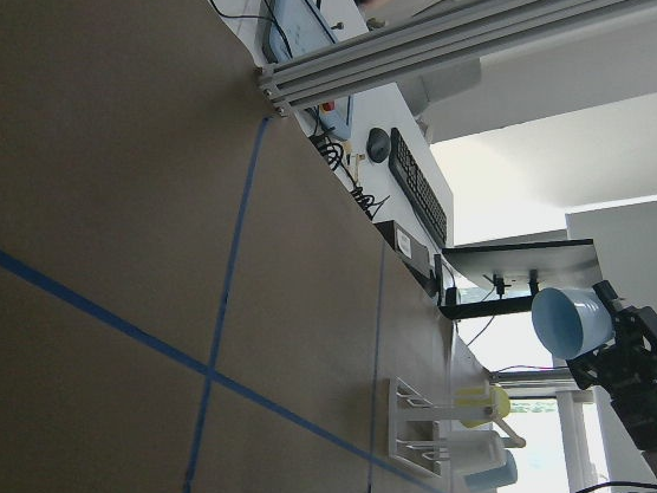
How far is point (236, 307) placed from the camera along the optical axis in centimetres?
60.9

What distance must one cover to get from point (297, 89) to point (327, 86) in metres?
0.041

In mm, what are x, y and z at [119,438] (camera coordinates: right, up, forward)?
(-171, -157, 447)

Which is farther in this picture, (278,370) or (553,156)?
(553,156)

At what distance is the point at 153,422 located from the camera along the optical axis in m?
0.481

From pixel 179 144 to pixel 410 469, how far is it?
27.94 inches

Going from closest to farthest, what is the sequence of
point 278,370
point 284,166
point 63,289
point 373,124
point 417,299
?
1. point 63,289
2. point 278,370
3. point 284,166
4. point 417,299
5. point 373,124

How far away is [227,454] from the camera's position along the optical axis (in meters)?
0.560

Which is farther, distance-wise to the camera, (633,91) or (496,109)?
(496,109)

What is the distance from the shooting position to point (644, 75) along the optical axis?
88.74 inches

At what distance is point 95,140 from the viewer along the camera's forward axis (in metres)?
0.469

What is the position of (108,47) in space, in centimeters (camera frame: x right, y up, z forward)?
(-20.1, 18.1, 49.6)

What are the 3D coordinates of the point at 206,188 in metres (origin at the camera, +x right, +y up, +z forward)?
(-0.133, 0.063, 0.593)

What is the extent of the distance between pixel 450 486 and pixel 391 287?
17.73 inches

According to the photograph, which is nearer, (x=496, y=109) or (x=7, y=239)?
(x=7, y=239)

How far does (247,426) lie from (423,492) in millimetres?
549

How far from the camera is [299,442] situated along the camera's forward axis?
68.1cm

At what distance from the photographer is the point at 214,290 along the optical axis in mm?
581

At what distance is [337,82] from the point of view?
0.685 m

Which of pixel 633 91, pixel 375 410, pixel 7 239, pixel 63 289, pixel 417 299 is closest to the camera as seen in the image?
pixel 7 239

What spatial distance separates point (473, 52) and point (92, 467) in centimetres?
56.3

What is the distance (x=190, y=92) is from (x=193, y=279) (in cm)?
20.4

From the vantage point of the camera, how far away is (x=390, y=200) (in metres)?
1.419
